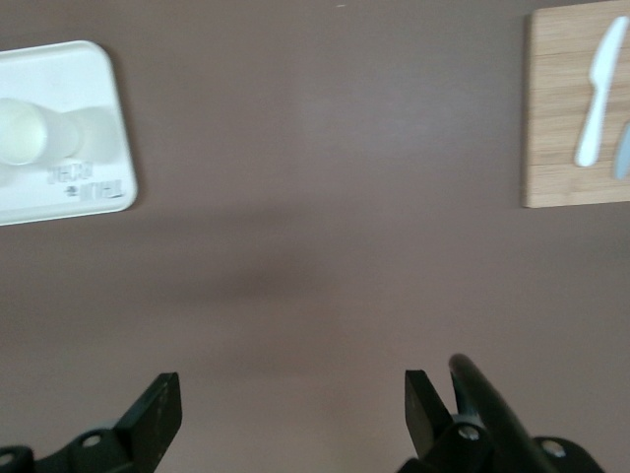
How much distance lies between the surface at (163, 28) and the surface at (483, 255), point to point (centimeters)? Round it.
52 centimeters.

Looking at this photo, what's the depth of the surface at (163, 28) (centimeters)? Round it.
48 centimeters.

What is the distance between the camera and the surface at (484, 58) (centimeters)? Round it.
47 centimeters.

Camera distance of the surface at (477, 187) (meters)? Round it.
0.50 meters.

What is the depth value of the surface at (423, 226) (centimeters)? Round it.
52 centimeters.

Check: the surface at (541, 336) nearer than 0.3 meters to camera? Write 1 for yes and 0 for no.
0

